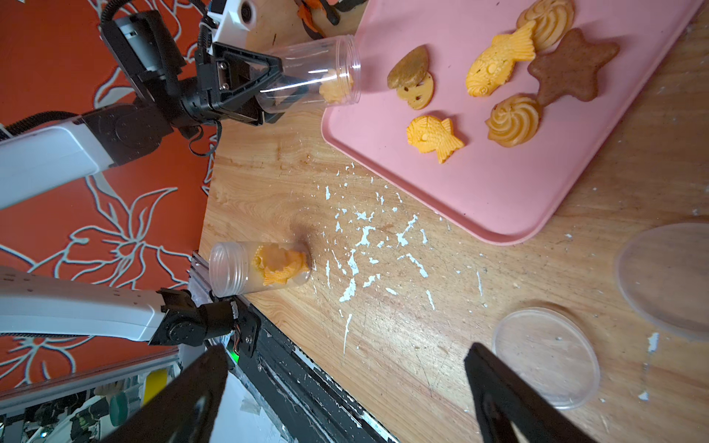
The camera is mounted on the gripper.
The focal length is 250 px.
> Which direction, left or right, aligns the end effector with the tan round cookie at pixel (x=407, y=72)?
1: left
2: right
2
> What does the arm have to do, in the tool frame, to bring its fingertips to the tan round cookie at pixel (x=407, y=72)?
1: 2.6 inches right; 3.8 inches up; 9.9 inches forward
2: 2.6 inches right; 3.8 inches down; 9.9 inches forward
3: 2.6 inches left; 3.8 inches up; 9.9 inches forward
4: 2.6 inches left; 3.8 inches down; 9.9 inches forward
1
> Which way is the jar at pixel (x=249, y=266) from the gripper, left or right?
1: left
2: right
1
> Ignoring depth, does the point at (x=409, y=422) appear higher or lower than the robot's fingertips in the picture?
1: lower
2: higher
1
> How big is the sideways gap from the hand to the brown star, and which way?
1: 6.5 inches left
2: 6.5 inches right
2
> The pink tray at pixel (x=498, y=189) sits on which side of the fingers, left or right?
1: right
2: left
1
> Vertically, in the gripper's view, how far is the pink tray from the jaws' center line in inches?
0.3 inches up.
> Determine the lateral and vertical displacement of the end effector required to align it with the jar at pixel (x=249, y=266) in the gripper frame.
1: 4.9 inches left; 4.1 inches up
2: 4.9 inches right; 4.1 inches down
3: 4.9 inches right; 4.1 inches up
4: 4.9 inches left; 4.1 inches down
4
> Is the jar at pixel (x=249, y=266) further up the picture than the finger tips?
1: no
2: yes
2
